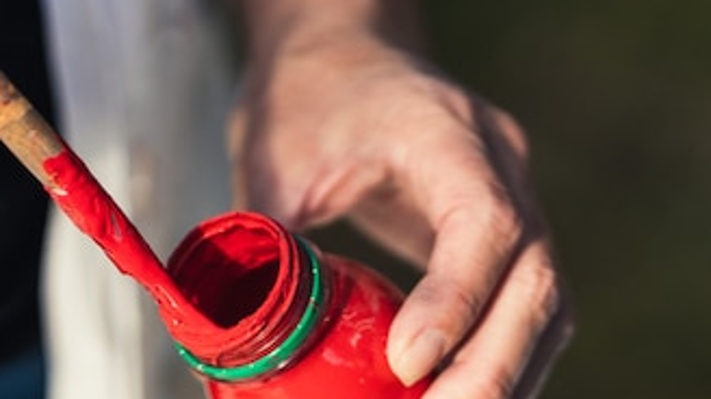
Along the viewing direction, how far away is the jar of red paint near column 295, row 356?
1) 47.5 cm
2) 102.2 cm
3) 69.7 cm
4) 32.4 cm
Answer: 3
